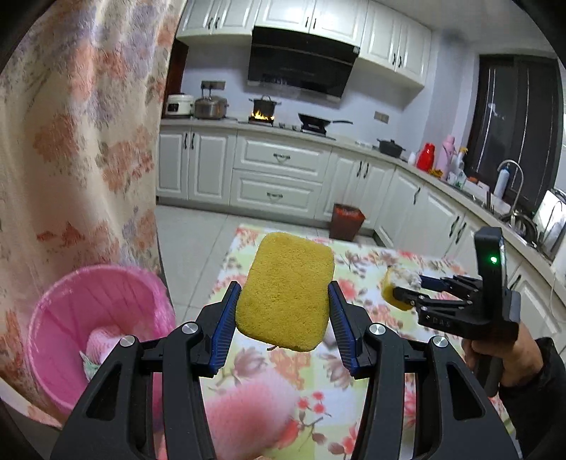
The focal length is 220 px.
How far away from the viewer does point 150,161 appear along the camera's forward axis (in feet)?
1.546

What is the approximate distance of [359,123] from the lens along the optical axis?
75.00 inches

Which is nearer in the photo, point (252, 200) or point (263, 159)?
point (263, 159)

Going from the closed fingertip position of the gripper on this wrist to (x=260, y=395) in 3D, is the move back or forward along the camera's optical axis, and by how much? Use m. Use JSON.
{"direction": "forward", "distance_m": 0.095}

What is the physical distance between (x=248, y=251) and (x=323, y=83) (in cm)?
183.5

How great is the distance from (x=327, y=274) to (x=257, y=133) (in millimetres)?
1595

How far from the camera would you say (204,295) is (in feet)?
3.564

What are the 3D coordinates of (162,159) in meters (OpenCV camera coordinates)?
(-1.022, -0.631, 1.549)

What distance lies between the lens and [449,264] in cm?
61.1

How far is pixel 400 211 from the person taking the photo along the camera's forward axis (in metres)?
1.515

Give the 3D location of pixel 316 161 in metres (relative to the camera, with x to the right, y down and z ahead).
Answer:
(0.243, -0.564, 1.609)

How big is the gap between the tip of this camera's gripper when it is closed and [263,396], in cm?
20.1

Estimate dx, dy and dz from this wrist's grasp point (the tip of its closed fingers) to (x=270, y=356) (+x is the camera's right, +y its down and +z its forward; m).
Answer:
(-0.020, 0.141, 0.151)

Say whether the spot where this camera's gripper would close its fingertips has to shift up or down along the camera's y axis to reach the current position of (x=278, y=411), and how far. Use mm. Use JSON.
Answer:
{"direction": "down", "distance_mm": 189}

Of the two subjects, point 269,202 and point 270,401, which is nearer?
point 270,401

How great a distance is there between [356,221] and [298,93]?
1.312 m

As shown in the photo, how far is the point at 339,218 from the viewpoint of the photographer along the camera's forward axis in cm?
163.8

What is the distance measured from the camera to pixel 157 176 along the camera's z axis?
5.346 feet

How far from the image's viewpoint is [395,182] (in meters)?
1.616

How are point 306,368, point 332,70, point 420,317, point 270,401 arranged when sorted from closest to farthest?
point 420,317, point 270,401, point 306,368, point 332,70

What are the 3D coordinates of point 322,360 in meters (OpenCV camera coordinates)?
(0.058, 0.189, 0.287)

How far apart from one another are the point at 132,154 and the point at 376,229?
189.9 centimetres

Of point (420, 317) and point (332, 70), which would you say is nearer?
point (420, 317)

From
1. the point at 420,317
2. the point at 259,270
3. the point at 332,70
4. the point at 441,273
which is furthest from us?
the point at 332,70

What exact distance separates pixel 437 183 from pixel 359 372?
1411 millimetres

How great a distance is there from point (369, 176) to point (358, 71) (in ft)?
3.732

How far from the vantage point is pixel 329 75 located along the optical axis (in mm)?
1516
